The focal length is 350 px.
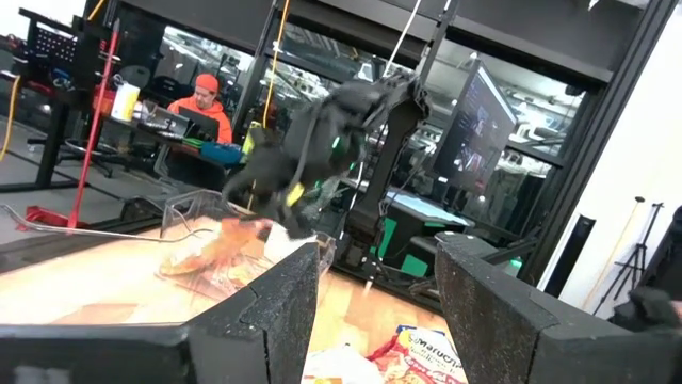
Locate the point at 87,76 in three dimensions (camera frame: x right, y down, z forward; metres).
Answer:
(-1.447, -0.672, 1.926)

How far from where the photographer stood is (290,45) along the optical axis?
3.422 m

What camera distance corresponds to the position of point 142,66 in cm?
327.8

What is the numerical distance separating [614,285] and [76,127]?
479.5 cm

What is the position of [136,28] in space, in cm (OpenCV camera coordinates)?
(-197.9, -159.5, 326.0)

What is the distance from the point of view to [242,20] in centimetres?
321.4

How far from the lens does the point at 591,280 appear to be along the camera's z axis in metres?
3.030

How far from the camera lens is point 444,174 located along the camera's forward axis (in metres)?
1.134

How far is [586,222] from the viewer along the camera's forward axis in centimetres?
286.4

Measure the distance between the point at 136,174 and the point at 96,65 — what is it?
155.8cm

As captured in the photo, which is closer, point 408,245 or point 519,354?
point 519,354

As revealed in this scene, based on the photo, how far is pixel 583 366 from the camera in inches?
1.91

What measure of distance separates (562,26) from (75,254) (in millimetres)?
4032

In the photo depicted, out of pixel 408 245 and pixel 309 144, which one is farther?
pixel 408 245

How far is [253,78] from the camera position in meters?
3.351

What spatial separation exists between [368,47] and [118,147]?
100.18 inches

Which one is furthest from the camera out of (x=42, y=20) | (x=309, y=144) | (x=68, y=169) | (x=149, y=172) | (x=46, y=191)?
(x=149, y=172)
